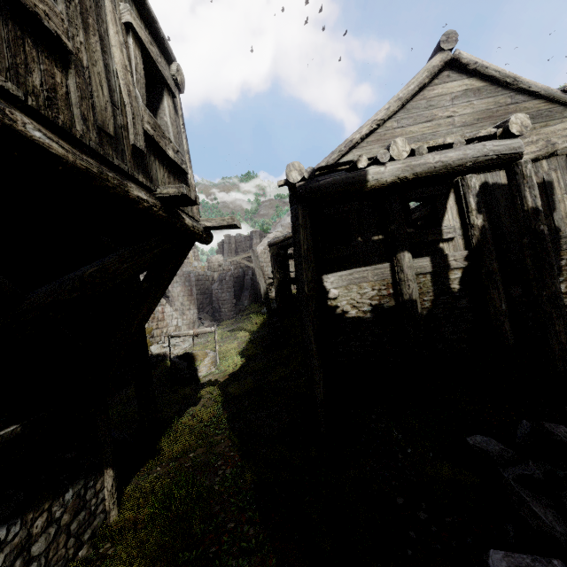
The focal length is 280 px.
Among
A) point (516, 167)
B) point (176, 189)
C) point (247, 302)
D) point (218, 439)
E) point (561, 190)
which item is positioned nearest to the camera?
point (176, 189)

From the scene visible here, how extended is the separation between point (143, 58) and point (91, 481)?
21.0 ft

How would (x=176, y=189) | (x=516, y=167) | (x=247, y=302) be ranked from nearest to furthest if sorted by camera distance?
(x=176, y=189) < (x=516, y=167) < (x=247, y=302)

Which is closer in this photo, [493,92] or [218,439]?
[218,439]

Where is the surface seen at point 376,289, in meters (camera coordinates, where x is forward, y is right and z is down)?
(7.86, 2.59, 0.16)

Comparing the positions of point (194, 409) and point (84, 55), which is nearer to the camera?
point (84, 55)

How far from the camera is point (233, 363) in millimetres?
12281

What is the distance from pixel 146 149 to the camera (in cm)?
337

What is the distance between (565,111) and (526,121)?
373 centimetres

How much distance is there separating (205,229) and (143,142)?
196 centimetres

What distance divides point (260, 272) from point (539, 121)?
35.4 feet

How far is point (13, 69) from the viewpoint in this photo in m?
1.70

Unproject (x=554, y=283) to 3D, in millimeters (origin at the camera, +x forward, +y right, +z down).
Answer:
(5324, 5083, -8)

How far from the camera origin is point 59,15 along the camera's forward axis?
2086 mm

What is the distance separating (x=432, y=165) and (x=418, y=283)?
320 cm

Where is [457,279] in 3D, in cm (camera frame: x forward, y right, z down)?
(768, 471, -11)

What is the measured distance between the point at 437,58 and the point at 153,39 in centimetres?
724

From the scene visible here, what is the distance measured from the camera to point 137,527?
4809 mm

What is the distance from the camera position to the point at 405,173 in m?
5.77

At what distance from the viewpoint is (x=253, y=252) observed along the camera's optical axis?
13.8 metres

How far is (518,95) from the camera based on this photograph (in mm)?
7625

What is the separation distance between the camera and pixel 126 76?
2963 mm

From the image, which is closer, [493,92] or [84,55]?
[84,55]
